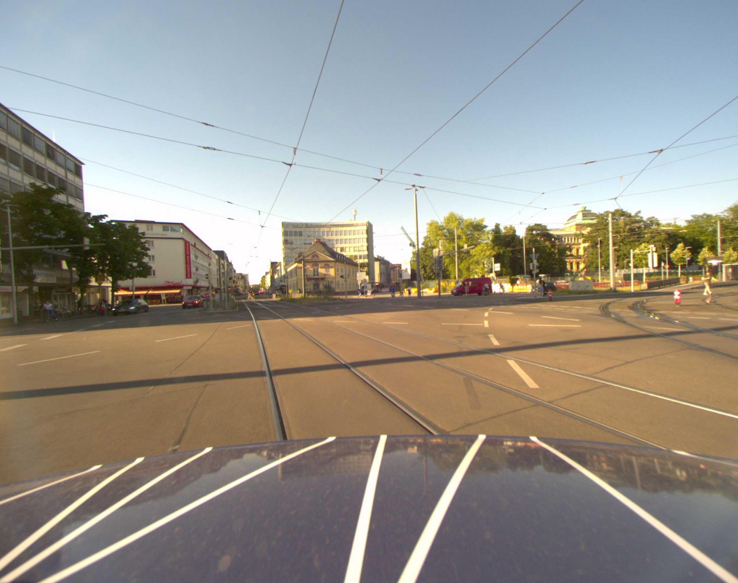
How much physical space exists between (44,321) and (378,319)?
28.6 m

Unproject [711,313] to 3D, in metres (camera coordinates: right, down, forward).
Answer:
(14.40, 0.93, 11.44)

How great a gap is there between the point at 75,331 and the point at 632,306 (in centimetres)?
3011

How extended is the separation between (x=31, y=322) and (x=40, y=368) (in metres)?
25.4

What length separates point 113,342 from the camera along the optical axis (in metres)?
11.1

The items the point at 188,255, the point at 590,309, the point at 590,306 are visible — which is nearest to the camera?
the point at 590,309

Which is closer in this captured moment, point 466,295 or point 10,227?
point 10,227

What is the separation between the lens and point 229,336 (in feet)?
36.2

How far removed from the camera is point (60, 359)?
8186 millimetres

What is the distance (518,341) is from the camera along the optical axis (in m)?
7.88

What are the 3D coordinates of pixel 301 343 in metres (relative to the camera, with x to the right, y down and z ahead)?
(-2.06, 1.61, 9.18)

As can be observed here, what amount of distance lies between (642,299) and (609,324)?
14923 millimetres

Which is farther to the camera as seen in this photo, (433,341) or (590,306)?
(590,306)

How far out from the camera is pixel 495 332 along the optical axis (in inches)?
374

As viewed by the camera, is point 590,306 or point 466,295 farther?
point 466,295

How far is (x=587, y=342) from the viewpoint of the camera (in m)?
7.41

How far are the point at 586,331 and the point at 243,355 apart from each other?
33.8 ft

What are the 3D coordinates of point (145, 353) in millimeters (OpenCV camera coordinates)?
(-6270, 1742, 8585)

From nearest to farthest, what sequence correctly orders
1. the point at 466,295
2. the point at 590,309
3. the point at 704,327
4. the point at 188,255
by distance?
the point at 704,327 → the point at 590,309 → the point at 466,295 → the point at 188,255

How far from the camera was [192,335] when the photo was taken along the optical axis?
38.9ft

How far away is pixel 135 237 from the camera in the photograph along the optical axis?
40.8m

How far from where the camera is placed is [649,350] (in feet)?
21.0

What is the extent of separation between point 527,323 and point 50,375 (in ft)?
44.8
